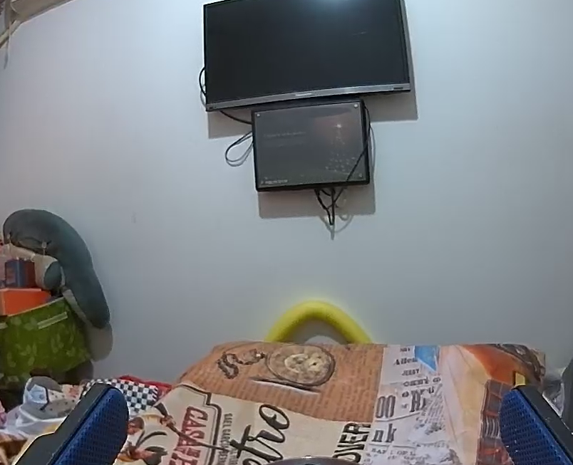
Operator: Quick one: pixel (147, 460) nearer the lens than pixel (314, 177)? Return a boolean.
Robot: true
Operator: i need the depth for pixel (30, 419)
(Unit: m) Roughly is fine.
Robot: 0.7
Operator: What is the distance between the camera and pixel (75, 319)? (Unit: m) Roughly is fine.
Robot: 1.7
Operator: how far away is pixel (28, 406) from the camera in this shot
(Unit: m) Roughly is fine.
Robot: 0.7
